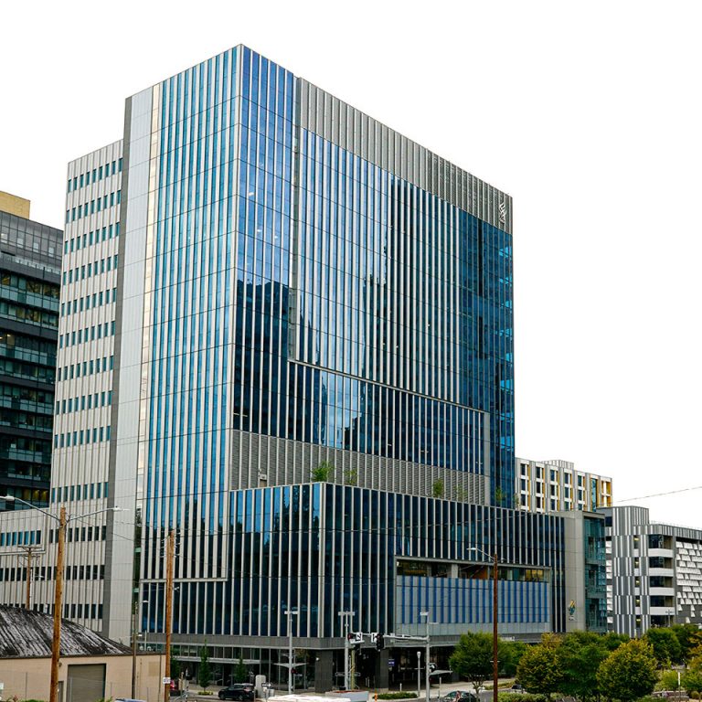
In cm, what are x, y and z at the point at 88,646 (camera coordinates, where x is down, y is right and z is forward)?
(2099, -1865, 7581)

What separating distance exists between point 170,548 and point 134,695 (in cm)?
1406

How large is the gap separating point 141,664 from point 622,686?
35.7 m

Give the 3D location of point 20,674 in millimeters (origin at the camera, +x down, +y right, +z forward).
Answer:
(20761, -21231, 68625)

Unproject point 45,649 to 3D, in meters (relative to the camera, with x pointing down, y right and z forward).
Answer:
(20.22, -20.72, 72.38)

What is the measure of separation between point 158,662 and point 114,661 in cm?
406

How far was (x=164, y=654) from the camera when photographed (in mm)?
79312

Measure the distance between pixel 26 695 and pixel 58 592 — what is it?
81.2 ft

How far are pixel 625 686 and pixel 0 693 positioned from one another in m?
44.7

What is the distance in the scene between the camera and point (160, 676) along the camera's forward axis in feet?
257

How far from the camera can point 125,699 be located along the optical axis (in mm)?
67125

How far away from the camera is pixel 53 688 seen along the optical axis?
46625 mm

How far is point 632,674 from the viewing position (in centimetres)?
7988

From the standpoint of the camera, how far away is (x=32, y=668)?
69875mm

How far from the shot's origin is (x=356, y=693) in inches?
2906

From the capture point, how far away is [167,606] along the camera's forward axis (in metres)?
67.9

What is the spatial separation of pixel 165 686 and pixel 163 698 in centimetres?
1455

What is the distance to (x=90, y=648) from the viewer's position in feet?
249
